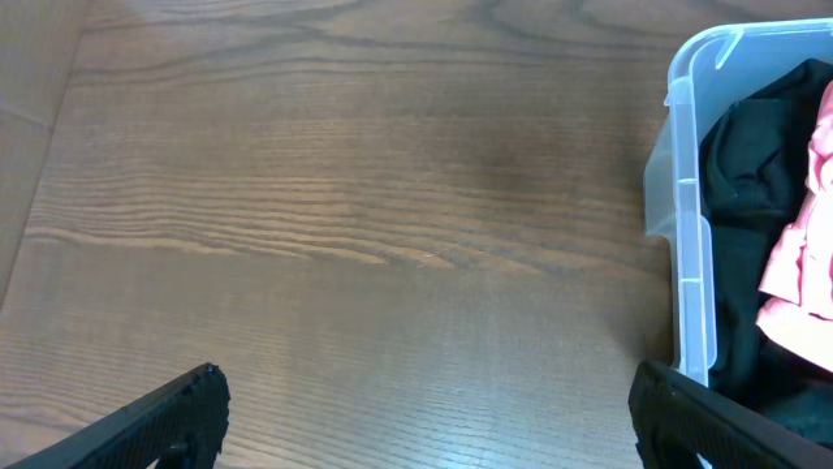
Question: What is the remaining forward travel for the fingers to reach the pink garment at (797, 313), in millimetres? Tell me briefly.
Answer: It's 115 millimeters.

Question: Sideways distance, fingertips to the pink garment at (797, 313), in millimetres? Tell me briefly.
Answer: Probably 205 millimeters right.

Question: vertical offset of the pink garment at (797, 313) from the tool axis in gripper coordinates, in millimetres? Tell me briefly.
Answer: It's 66 millimeters down.

